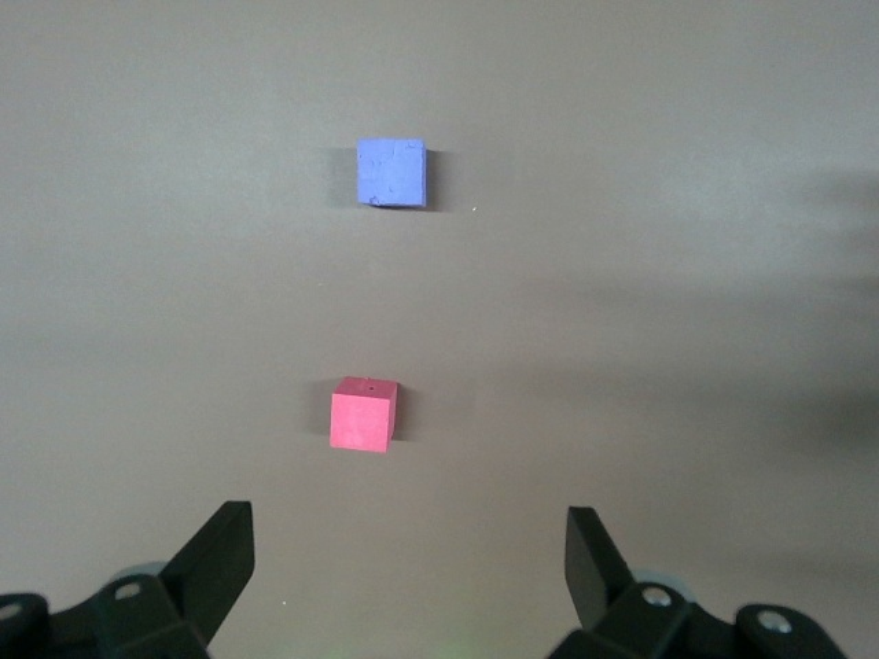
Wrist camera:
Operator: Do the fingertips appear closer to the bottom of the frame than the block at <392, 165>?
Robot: yes
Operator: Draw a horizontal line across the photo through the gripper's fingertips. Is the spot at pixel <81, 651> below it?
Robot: yes
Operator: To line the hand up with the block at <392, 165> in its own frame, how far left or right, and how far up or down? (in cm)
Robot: 3.9 to the left, 19.1 up
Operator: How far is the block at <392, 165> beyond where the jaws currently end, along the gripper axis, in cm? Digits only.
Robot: 34.9
